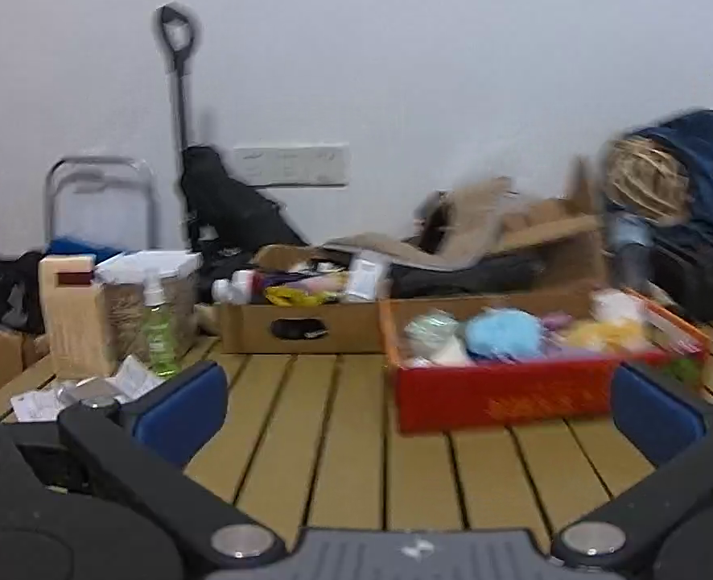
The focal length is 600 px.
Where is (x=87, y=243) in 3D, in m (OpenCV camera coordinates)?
(-0.615, -0.090, 1.272)

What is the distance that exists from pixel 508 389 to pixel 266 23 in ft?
3.335

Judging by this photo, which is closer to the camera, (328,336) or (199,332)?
(328,336)

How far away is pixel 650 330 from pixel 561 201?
0.569 m

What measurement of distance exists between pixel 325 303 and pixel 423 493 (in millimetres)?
343

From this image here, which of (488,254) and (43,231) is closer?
(488,254)

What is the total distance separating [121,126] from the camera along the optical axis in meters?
1.283

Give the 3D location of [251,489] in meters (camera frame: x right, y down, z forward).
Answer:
(-0.087, 0.162, 0.465)

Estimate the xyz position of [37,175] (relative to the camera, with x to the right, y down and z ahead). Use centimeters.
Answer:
(-79.4, -25.7, 131.7)

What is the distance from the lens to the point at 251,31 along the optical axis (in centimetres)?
122.2

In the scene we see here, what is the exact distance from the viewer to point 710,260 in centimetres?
96.6

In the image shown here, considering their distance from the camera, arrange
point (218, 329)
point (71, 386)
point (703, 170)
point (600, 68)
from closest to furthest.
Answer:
point (71, 386) → point (218, 329) → point (703, 170) → point (600, 68)

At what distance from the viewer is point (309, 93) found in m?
1.253

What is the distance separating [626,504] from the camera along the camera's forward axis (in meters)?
0.068

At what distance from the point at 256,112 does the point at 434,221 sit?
481mm

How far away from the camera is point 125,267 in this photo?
0.706m

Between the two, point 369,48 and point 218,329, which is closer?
point 218,329

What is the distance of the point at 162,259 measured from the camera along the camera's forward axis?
74.2 centimetres

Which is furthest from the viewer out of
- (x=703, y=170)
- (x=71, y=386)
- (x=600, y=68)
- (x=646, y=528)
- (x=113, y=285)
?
(x=600, y=68)

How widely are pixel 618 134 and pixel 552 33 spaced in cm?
27.4

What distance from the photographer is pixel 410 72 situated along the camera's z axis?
4.033 feet

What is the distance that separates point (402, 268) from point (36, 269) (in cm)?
65.7

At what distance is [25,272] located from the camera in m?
0.975
